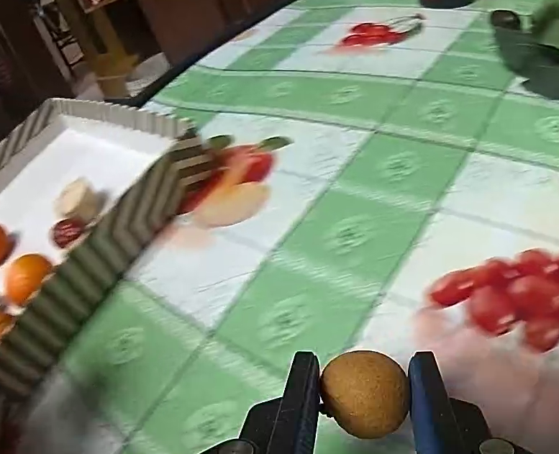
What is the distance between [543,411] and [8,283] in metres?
0.261

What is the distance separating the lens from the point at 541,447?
105 millimetres

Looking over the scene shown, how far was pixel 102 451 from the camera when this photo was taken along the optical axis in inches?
6.27

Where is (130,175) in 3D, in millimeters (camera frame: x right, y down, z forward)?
(-103, -36, 293)

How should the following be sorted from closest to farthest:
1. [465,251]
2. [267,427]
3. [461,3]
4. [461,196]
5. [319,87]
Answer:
1. [267,427]
2. [465,251]
3. [461,196]
4. [319,87]
5. [461,3]

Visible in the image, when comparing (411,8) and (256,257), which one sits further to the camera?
(411,8)

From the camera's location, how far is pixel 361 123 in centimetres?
25.4

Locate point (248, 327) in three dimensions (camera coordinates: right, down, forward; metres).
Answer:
(-0.013, 0.041, 0.180)

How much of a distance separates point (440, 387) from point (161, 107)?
1.133ft

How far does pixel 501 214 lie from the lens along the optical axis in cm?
17.2

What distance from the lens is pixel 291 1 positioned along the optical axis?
0.491 meters

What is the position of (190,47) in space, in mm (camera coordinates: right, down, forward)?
(-348, -659, 1535)

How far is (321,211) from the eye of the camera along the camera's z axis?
212 millimetres

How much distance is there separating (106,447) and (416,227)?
16.3cm

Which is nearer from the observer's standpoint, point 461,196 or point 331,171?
point 461,196

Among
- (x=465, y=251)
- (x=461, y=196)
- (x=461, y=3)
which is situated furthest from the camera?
(x=461, y=3)

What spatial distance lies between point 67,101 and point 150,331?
0.250 meters

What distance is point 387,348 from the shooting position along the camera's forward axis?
15.0cm

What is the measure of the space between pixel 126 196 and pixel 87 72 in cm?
420.8

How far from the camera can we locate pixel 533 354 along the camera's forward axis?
12.6cm

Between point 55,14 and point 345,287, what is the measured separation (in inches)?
181.44

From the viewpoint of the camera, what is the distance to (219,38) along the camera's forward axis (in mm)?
441

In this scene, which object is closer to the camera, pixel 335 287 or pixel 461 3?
pixel 335 287
